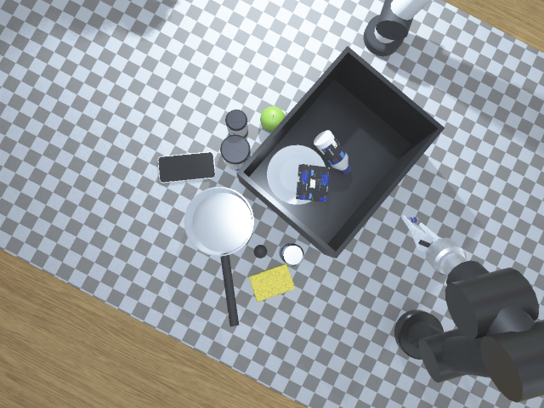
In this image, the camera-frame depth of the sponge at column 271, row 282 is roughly 104 cm.
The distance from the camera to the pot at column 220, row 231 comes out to 107 cm.
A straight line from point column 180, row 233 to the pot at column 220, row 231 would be 11 cm long.
